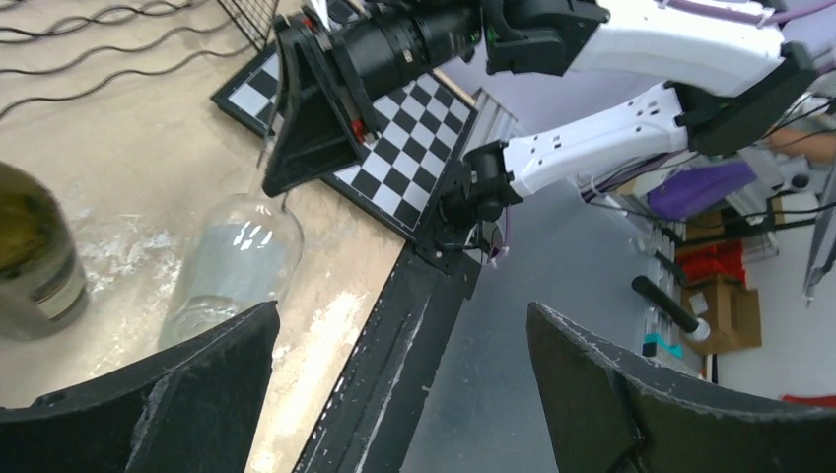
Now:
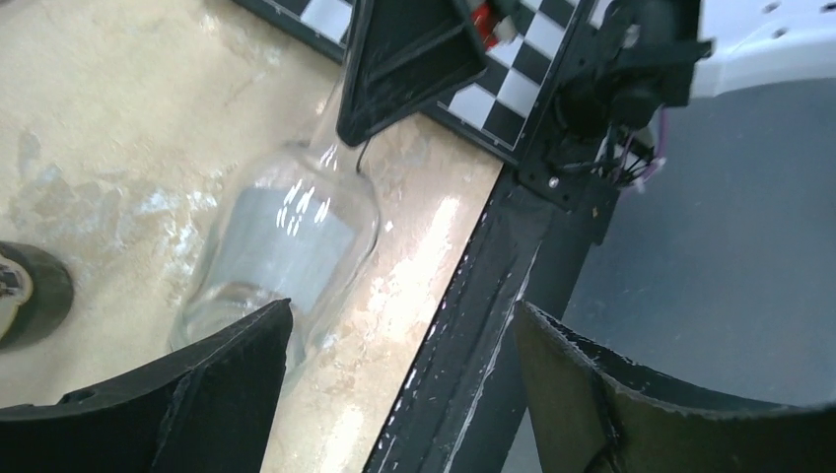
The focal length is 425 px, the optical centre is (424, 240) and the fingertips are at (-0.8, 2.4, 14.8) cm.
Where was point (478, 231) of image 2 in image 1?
[388, 283]
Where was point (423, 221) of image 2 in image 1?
[351, 273]
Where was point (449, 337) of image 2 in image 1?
[367, 356]
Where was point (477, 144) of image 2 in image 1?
[389, 225]
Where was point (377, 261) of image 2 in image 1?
[318, 297]
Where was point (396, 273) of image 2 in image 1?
[331, 307]
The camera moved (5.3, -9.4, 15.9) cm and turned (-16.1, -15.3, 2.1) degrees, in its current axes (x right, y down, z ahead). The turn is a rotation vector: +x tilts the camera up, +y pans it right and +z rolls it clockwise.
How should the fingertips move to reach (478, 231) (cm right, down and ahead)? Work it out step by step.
Match in image 1: (388, 283)
Lens distortion: small
Without the rotation = (388, 283) rotated by (16.1, 15.3, -2.1) degrees = (503, 161)
Shift in y = 161 - 231 = -70 px
Pixels from centre = 161 - 240 = -79 px
Depth = (focal length * move down - pixels from centre * move ahead) / shift = (425 * (-9.4) - (-79) * 15.9) / (-70) = (-3995 - (-1256.1)) / (-70) = -2738.9 / (-70) = 39.1 cm
Right of the camera = (x - centre x) * depth / focal length = (478 - 424) * 39.1 / 425 = 5.0 cm
Down from the camera = (y - centre y) * depth / focal length = (231 - 240) * 39.1 / 425 = -0.8 cm
Offset = (right, down, depth) - fingertips = (5.0, -0.8, 39.1) - (-0.8, 2.4, 14.8) = (5.8, -3.2, 24.3) cm
If I closed now, would that point be between the fingertips? no
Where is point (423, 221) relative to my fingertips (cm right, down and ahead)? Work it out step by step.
Match in image 1: (351, 273)
Lens distortion: small
Without the rotation = (351, 273) rotated by (16.1, 15.3, -2.1) degrees = (465, 152)
Shift in y = 152 - 221 = -69 px
Pixels from centre = 152 - 240 = -88 px
Depth = (focal length * move down - pixels from centre * move ahead) / shift = (425 * (-9.4) - (-88) * 15.9) / (-69) = (-3995 - (-1399.2)) / (-69) = -2595.8 / (-69) = 37.6 cm
Right of the camera = (x - centre x) * depth / focal length = (423 - 424) * 37.6 / 425 = -0.1 cm
Down from the camera = (y - centre y) * depth / focal length = (221 - 240) * 37.6 / 425 = -1.7 cm
Offset = (right, down, depth) - fingertips = (-0.1, -1.7, 37.6) - (-0.8, 2.4, 14.8) = (0.7, -4.1, 22.8) cm
If I closed now, would that point be between the fingertips? no
